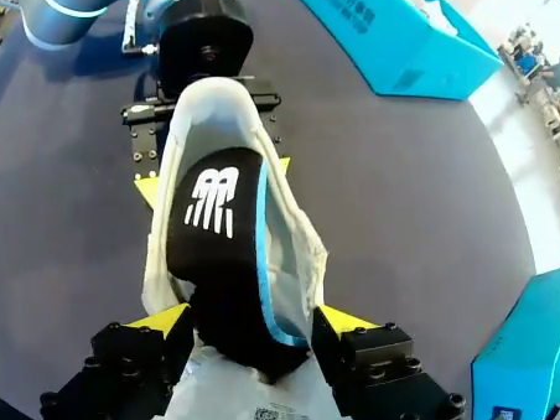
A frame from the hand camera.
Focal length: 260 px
Question: How much further from the camera does the spot at pixel x=50, y=278 appear to be than the spot at pixel x=228, y=227?
Answer: approximately 1.6 inches

Question: Which is farther from the spot the photo was taken from, the black insole at x=218, y=217 or the spot at pixel x=71, y=228?
Answer: the spot at pixel x=71, y=228

Question: closer one? the spot at pixel x=426, y=269 / the spot at pixel x=124, y=340
Answer: the spot at pixel x=124, y=340

Question: I'm wondering how far the black insole at x=218, y=217 is from the spot at pixel x=377, y=3.
Answer: approximately 14.2 inches

Question: I need to know: is the spot at pixel x=424, y=182 over 20 inches from the camera?
Answer: no

